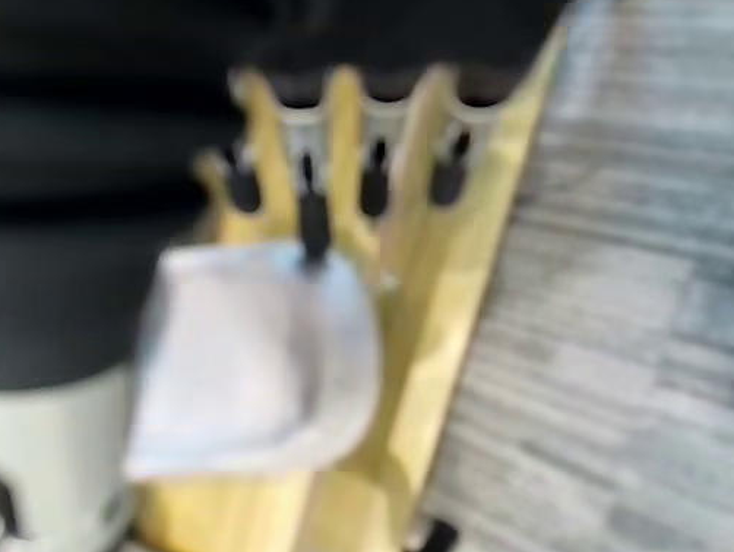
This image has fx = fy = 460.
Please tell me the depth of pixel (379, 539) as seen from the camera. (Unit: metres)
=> 0.384
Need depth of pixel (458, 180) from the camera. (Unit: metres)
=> 0.135
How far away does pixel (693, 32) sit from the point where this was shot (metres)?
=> 0.382
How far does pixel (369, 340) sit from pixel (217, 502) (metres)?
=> 0.101
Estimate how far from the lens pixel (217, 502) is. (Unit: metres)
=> 0.192
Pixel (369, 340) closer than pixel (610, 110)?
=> Yes
